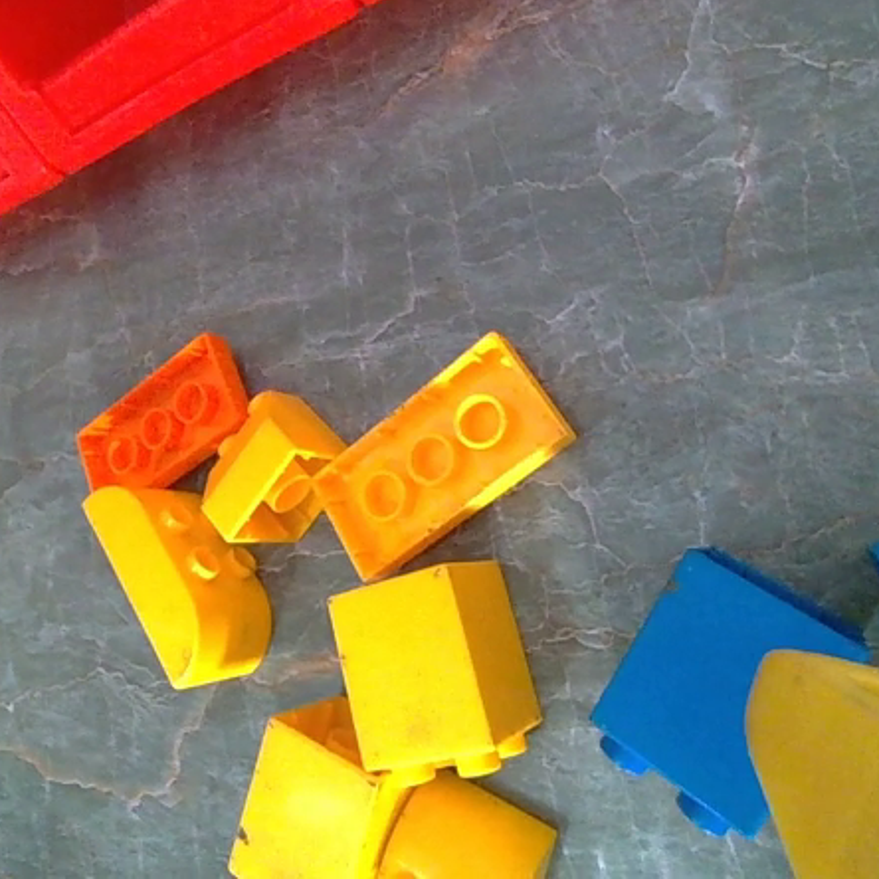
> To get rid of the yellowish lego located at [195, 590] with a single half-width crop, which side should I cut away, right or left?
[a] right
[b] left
[b] left
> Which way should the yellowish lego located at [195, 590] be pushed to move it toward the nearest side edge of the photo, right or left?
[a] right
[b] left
[b] left
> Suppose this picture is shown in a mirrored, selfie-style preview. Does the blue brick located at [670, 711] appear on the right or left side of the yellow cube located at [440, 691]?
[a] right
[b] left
[b] left
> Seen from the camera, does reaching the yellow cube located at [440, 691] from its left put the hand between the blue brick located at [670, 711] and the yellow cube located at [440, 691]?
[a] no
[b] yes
[a] no
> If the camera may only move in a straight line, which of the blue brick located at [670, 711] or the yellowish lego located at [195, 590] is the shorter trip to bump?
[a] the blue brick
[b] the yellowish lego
[a] the blue brick
